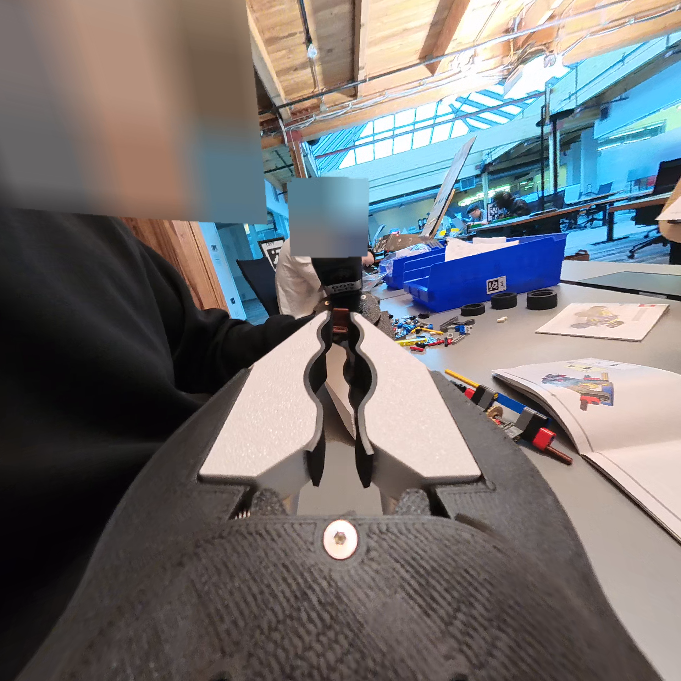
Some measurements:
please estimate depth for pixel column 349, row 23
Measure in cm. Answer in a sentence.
Pixel column 349, row 23 sits 342.8 centimetres from the camera.
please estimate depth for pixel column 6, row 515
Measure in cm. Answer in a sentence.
Pixel column 6, row 515 sits 15.9 centimetres from the camera.
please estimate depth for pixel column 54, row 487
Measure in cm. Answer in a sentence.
Pixel column 54, row 487 sits 17.8 centimetres from the camera.
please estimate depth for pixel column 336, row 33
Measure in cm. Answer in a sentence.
Pixel column 336, row 33 sits 352.2 centimetres from the camera.
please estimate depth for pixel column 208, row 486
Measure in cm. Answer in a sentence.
Pixel column 208, row 486 sits 6.2 centimetres from the camera.
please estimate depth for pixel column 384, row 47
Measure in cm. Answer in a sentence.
Pixel column 384, row 47 sits 393.8 centimetres from the camera.
